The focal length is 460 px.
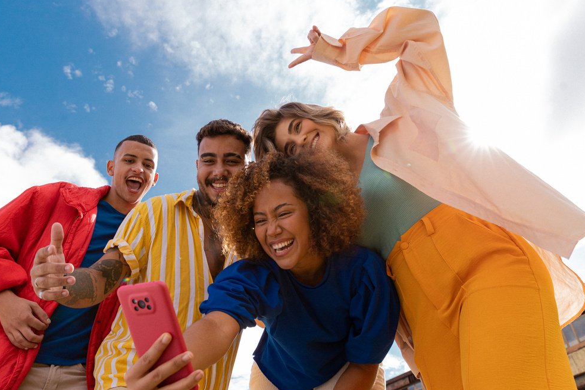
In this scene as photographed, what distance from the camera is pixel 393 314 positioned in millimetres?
2369

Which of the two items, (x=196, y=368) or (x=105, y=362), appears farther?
(x=105, y=362)

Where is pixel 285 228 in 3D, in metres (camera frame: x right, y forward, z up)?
(-0.03, 2.37, -0.17)

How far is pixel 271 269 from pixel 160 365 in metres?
1.05

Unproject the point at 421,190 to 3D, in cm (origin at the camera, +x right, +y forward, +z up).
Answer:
(62, 226, 2)

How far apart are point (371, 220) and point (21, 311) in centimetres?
203

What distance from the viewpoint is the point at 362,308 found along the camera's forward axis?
2359 mm

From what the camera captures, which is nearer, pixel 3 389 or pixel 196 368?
pixel 196 368

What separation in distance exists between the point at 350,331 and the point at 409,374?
840 inches

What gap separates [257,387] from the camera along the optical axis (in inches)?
112

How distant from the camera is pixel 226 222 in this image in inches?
102

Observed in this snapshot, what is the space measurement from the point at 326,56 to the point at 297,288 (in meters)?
1.67

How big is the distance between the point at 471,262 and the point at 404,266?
0.33 metres

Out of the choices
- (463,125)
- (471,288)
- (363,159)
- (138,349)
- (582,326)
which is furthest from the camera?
(582,326)

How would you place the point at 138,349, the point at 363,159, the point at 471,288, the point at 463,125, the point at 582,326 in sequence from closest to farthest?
the point at 138,349 < the point at 471,288 < the point at 463,125 < the point at 363,159 < the point at 582,326

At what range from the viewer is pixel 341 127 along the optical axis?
3082 mm

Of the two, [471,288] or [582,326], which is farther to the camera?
[582,326]

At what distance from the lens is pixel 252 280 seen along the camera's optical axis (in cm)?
223

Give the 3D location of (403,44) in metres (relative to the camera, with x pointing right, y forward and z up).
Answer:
(0.67, 2.87, 0.91)

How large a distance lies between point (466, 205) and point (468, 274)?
316mm

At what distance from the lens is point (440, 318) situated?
205 cm

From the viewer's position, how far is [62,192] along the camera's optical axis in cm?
328

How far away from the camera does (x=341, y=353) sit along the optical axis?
2571 millimetres
